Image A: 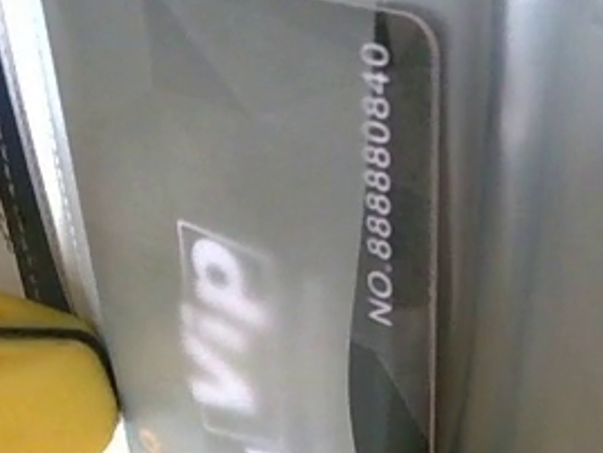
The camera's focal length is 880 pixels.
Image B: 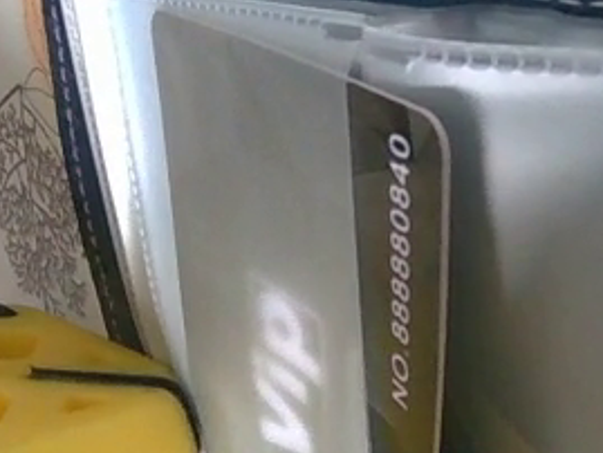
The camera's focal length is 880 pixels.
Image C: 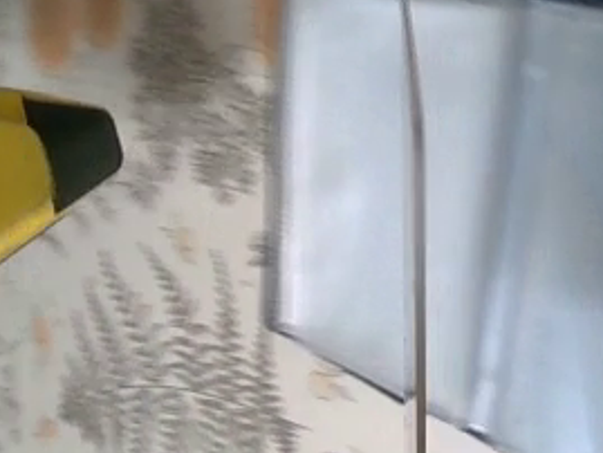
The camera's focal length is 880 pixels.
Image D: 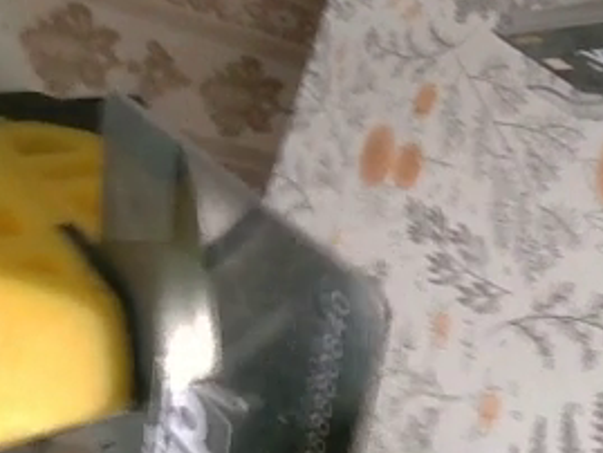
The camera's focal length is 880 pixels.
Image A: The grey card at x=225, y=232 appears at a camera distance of 9.4 cm.
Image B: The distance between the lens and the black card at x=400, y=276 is 8.0 cm.
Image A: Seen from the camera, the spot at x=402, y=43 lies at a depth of 7.1 cm.
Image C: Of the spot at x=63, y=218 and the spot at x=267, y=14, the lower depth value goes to the spot at x=267, y=14.
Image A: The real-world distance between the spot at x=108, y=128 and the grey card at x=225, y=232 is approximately 1.9 cm.
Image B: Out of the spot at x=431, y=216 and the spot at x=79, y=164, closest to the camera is the spot at x=431, y=216.
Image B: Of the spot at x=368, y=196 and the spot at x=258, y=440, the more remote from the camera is the spot at x=258, y=440.
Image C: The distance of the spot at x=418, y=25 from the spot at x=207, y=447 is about 16.5 cm.
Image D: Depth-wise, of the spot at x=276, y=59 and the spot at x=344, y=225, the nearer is the spot at x=344, y=225.
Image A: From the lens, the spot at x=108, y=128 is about 10.1 cm away.
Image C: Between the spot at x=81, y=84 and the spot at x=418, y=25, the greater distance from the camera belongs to the spot at x=81, y=84.
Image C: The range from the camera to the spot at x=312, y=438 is 25.3 cm.
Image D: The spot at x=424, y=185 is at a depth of 48.7 cm.
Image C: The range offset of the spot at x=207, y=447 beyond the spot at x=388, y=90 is 8.9 cm.
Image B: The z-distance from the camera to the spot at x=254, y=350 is 11.0 cm.
